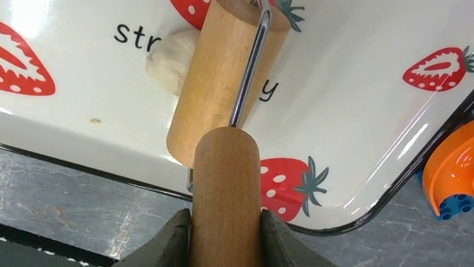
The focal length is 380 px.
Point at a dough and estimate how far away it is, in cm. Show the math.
Pixel: (168, 59)
Opposite edges: (160, 85), (178, 32)
Size in pixels = sqrt((178 - 160)^2 + (85 - 32)^2) = 56 px
Real size ≈ 3.5 cm
Depth = focal length * real size / size in pixels = 380 * 3.5 / 56 = 23.8 cm
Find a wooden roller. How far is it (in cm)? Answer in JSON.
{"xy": [233, 17], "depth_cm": 16.6}
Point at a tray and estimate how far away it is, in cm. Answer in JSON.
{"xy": [15, 42], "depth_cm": 22.8}
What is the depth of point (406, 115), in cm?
27.1
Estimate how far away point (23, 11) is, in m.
0.217
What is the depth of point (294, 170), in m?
0.300
